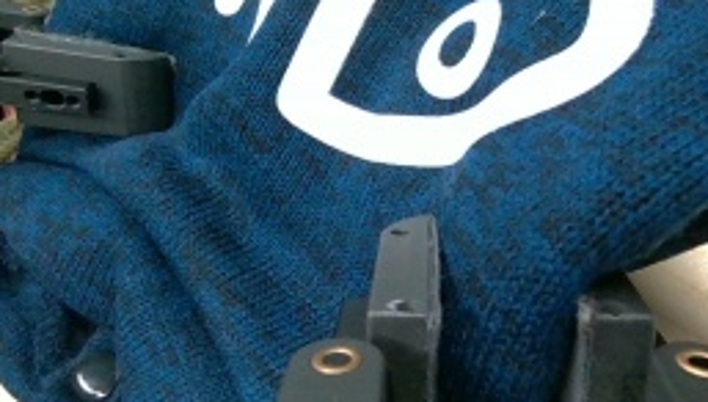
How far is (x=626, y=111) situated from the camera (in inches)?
2.92

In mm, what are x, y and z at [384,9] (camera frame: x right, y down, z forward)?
(6, -38, 120)

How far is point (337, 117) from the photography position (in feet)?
0.422

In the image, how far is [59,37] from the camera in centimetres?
17.6

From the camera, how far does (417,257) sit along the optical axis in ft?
0.268

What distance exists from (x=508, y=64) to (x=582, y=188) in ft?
0.092

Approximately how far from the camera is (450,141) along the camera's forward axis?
101mm

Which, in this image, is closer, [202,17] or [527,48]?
[527,48]

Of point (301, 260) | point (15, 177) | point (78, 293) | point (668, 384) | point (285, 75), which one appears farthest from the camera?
point (15, 177)

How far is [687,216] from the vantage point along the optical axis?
0.070 m

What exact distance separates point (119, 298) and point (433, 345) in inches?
4.33

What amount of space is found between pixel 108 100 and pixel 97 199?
0.090 ft

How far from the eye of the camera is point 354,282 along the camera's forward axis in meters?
0.110

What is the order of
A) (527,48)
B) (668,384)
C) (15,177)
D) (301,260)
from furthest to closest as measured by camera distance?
(15,177), (301,260), (527,48), (668,384)

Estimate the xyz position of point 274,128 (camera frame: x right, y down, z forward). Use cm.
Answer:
(-1.8, -1.7, 14.2)

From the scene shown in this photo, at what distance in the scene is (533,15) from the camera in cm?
9.2

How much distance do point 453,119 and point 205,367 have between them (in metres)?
0.067

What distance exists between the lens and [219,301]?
0.403ft

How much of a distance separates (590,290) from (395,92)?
58 mm

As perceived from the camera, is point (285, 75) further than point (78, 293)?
No

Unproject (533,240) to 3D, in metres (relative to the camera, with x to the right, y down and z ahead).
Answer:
(0.023, 0.005, 0.076)

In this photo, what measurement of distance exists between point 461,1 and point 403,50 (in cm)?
1.5

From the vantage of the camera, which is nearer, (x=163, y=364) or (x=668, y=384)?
(x=668, y=384)
